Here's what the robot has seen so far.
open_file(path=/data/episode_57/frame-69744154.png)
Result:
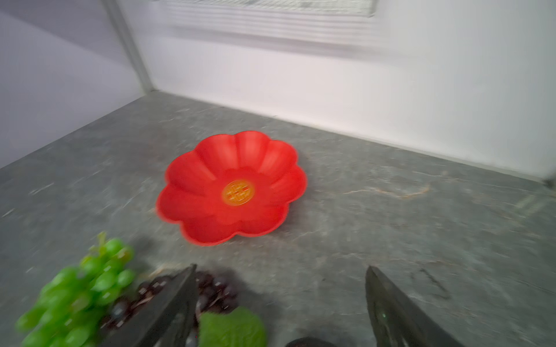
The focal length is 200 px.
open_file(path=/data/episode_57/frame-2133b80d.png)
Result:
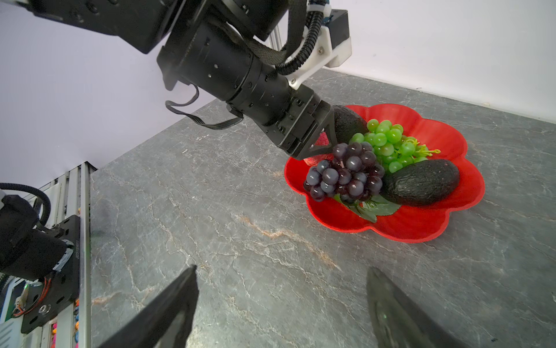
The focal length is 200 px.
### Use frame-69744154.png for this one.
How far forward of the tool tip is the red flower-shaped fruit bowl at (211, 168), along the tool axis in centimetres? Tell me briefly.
Roughly 30.2 cm ahead of the tips.

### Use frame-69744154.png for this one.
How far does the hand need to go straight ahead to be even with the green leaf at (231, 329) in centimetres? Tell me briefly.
The green leaf at (231, 329): 4.1 cm.

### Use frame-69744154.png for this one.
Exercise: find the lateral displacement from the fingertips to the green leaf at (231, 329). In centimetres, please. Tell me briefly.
My estimate is 4.5 cm left.

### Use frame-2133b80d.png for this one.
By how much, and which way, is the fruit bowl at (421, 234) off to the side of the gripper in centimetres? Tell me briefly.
Roughly 15.3 cm right.

